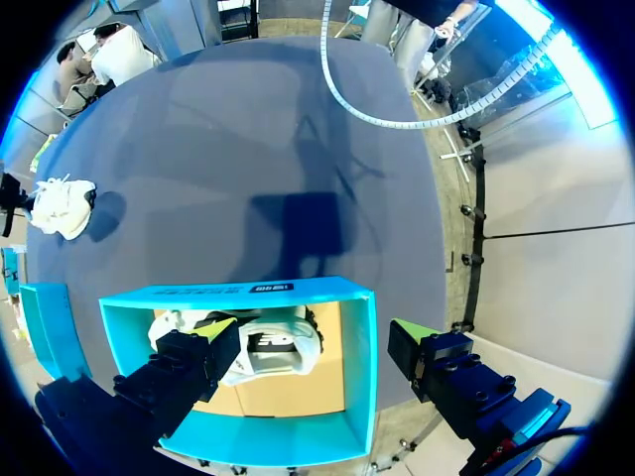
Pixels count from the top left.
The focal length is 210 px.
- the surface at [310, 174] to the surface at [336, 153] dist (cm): 6.7
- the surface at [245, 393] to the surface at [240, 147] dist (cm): 46.6
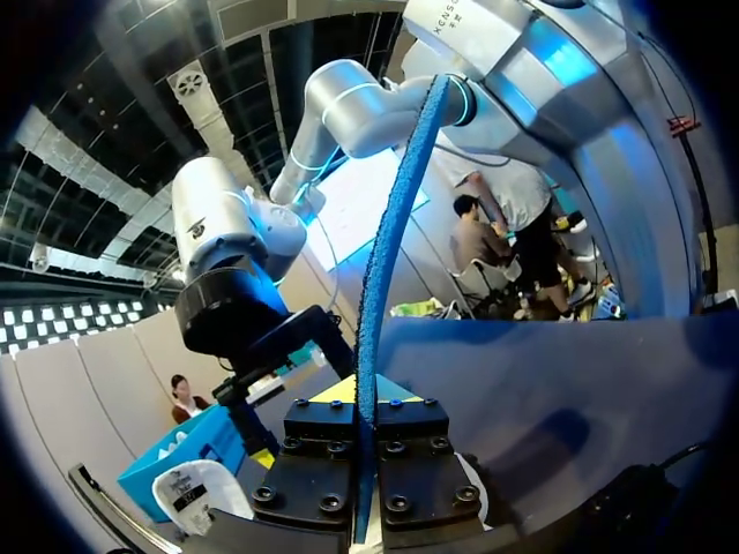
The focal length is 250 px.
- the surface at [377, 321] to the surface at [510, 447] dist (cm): 21.1
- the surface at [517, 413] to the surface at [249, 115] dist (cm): 524.8
